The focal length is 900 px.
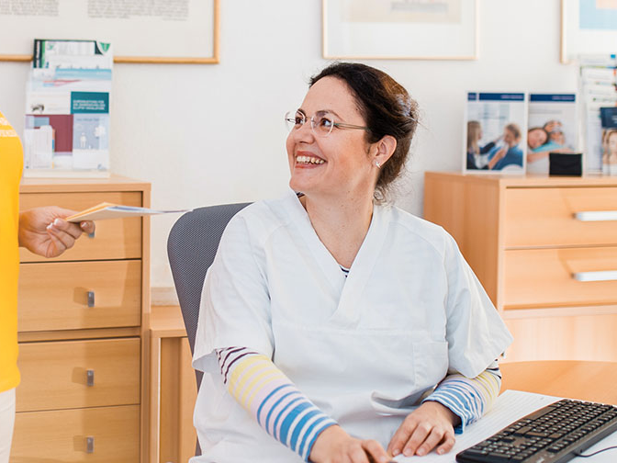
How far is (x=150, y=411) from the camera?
2371 millimetres

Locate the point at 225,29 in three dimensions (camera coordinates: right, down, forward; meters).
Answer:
(-0.27, -0.65, 2.86)

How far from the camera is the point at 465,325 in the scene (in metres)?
1.70

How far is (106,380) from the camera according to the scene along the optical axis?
2.34 m

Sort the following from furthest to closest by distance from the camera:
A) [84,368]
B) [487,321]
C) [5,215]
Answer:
[84,368]
[487,321]
[5,215]

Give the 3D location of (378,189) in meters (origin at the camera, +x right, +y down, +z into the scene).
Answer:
(0.14, -0.09, 1.88)

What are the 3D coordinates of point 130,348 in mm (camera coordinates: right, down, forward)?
(-470, 310, 2364)

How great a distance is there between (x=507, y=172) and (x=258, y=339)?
1.69 m

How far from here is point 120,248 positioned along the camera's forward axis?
234cm

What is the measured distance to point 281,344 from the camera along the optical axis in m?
1.59

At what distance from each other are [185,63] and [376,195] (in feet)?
3.85

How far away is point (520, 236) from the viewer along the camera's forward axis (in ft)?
9.20

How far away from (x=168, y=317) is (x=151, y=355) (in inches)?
9.2

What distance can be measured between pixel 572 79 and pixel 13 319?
2.47 metres

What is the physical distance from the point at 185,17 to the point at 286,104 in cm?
43

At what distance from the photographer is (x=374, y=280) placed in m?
1.66

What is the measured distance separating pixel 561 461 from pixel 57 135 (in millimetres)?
1692

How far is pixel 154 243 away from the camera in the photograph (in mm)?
2834

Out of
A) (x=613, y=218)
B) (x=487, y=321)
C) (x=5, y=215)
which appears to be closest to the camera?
(x=5, y=215)

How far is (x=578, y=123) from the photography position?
10.3ft

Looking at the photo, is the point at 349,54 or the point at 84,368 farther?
the point at 349,54

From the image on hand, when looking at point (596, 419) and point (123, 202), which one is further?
point (123, 202)

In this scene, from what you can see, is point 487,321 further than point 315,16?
No
